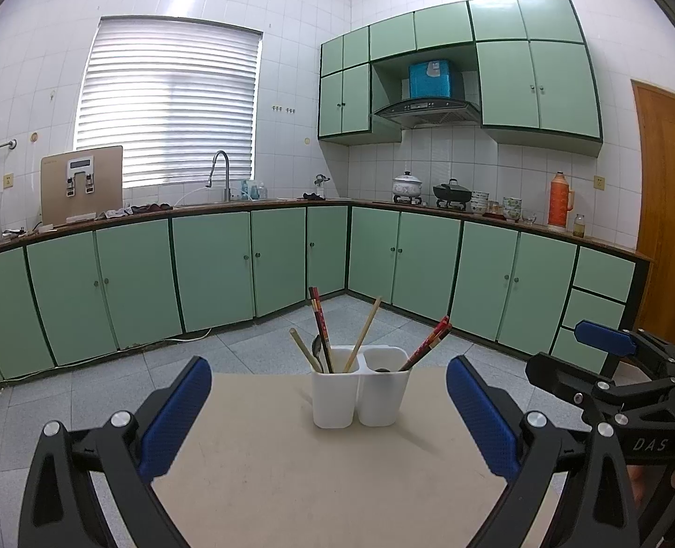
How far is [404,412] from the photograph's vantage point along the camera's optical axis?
0.45 metres

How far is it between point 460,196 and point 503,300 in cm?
74.3

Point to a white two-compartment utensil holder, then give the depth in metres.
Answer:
(359, 398), 0.410 metres

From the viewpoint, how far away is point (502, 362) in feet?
4.64

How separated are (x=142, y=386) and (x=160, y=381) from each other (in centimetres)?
10.4

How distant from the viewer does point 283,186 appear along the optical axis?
2.37 meters

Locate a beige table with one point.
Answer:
[328,489]

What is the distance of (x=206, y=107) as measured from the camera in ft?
5.64

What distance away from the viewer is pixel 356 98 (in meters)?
2.06

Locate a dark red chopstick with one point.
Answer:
(321, 323)

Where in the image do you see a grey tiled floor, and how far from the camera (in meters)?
(243, 348), 1.520 meters

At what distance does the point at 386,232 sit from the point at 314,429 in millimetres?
1738

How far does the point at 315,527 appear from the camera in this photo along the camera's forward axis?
0.24 m

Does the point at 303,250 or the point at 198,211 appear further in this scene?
the point at 303,250

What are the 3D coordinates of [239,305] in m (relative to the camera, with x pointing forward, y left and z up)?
(1.702, 0.606, -0.195)

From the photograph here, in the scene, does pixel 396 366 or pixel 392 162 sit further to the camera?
pixel 392 162

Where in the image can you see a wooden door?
(665, 208)

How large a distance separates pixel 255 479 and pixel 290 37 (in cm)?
298.3

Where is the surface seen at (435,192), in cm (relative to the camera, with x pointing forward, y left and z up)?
(186.2, -67.8, 56.8)

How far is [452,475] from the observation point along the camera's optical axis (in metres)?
0.31

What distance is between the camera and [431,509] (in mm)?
262

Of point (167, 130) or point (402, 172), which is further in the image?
point (402, 172)
